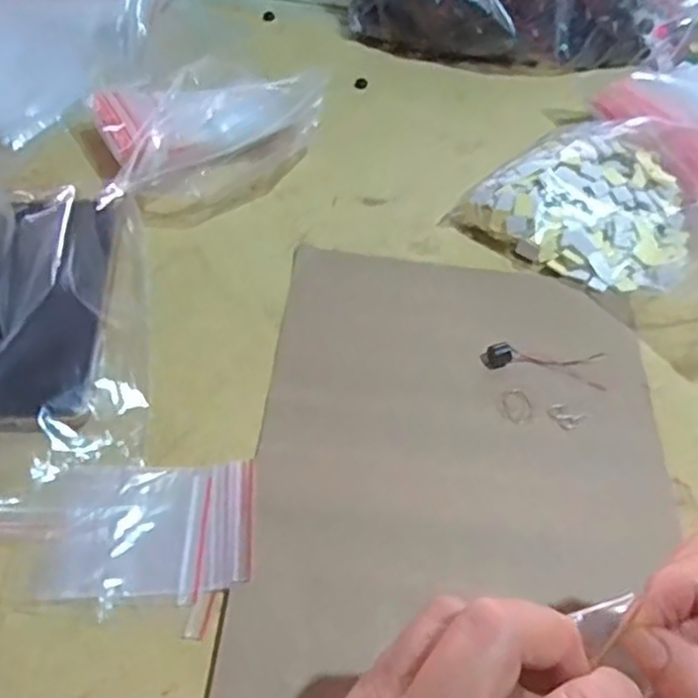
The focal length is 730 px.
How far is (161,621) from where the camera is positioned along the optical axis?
11.96 inches

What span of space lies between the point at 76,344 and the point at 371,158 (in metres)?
0.251

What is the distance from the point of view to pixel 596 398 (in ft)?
1.294

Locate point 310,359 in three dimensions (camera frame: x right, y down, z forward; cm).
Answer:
(-2.1, 0.6, 39.8)

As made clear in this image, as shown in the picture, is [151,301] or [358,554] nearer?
[358,554]

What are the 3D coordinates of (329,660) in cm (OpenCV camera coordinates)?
(-0.8, 12.6, 29.7)

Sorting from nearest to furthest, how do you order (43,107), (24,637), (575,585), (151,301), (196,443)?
1. (24,637)
2. (575,585)
3. (196,443)
4. (151,301)
5. (43,107)

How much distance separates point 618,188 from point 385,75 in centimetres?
21.7

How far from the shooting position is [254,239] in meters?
0.457

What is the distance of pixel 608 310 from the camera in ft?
1.438

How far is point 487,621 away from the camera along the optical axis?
206mm

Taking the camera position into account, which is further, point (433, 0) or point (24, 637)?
point (433, 0)

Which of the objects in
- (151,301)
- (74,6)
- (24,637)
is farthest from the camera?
(74,6)

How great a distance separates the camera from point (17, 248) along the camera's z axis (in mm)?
419

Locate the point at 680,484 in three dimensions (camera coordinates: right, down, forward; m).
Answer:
(0.166, 0.068, 0.367)

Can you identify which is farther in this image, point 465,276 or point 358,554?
point 465,276

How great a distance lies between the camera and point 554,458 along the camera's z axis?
37.1 cm

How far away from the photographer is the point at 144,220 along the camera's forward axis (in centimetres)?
44.9

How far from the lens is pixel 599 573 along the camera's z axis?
1.082ft

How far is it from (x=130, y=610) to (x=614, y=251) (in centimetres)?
34.2

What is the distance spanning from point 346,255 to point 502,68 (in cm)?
27.5

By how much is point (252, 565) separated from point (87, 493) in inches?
3.28

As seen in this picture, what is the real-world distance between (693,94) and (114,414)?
1.547 ft
